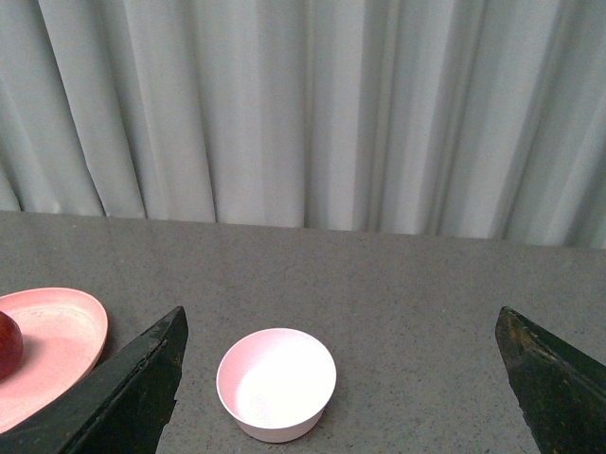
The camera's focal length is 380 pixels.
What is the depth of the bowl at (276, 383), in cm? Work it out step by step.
Actual size ~ 12.1 cm
Edge pixels: (246, 433), (301, 332)
Apparent size = sqrt((301 - 246)**2 + (433 - 332)**2) = 115 px
Depth = focal length * actual size / apparent size = 380 * 12.1 / 115 = 40.0 cm
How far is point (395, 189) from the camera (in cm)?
71.2
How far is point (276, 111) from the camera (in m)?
0.614
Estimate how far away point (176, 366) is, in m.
0.092
